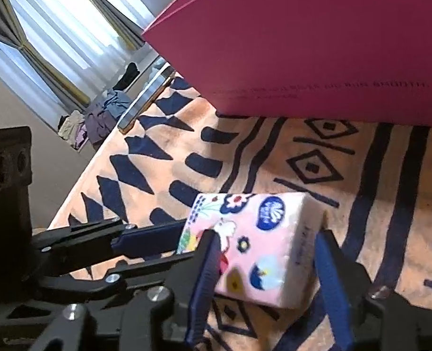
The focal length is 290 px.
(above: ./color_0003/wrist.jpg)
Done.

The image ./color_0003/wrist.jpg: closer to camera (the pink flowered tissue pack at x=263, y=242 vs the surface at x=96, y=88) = The pink flowered tissue pack at x=263, y=242
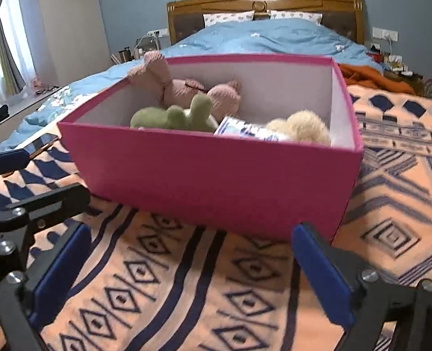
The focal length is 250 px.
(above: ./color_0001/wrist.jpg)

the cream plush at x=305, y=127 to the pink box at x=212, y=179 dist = 16 cm
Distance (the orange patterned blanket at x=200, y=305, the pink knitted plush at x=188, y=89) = 28 cm
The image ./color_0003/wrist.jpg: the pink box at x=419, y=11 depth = 7 cm
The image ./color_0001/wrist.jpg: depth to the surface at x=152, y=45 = 211 cm
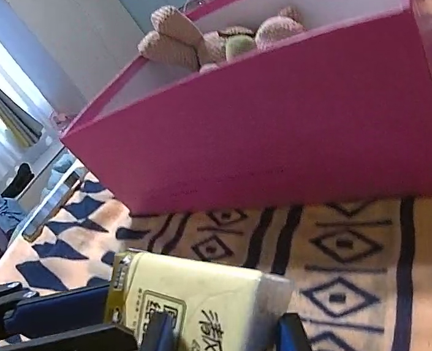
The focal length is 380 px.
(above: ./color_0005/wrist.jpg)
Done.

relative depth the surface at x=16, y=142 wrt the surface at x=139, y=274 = 222 cm
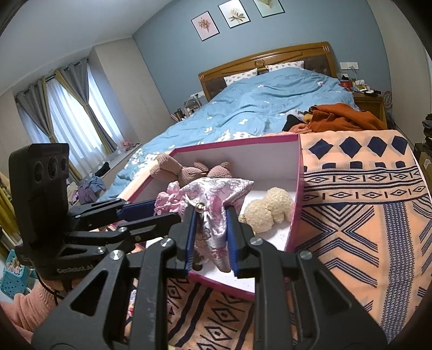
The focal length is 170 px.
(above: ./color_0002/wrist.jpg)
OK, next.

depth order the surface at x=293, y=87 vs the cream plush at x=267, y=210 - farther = The surface at x=293, y=87
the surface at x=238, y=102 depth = 127 cm
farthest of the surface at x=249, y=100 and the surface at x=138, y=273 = The surface at x=249, y=100
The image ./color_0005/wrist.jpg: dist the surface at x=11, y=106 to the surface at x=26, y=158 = 38 cm
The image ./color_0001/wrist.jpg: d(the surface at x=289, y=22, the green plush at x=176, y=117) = 166 cm
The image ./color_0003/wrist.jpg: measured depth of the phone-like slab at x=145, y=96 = 48 cm
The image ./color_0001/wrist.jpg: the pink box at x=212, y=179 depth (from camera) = 19 cm
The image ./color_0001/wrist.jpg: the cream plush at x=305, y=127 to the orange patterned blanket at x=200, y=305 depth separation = 11 cm
